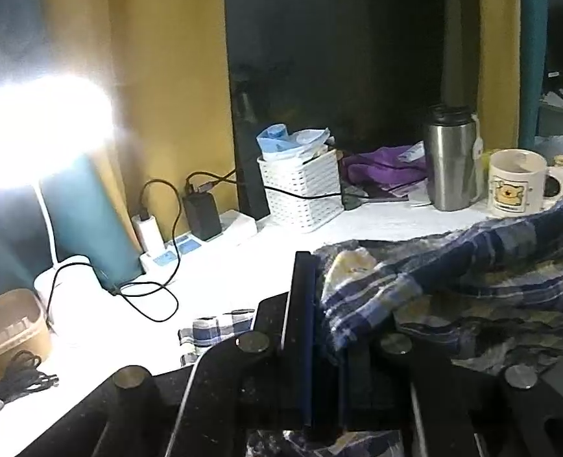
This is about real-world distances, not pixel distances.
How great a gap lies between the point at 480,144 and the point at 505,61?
36.5 cm

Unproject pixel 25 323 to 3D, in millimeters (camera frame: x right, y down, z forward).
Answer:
(-324, 132, 420)

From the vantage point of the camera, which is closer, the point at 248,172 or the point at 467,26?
the point at 248,172

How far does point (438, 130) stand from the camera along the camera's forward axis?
539 mm

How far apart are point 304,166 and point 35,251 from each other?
412 mm

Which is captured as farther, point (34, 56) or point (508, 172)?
point (508, 172)

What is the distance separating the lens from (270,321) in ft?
0.325

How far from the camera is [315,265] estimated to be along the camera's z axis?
11.9 centimetres

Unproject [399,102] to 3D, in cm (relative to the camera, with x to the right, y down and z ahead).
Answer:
(26.8, -28.4, 84.7)

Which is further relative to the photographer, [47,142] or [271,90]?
[271,90]

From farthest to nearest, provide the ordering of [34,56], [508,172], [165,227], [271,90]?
[271,90] > [165,227] > [508,172] > [34,56]

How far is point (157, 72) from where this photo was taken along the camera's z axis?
490 mm

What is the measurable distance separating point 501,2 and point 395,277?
869mm

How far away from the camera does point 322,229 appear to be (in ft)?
2.082

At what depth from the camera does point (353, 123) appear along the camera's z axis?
0.803m

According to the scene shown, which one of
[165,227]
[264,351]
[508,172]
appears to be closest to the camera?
[264,351]

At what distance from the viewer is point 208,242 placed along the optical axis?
0.606 metres

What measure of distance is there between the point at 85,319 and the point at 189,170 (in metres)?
0.272

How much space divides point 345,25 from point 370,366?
0.774m

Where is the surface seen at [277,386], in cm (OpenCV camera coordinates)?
(-0.1, 3.4, 8.0)

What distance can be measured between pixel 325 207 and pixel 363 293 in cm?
54.4

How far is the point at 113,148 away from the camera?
0.494m

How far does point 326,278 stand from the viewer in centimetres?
11.1
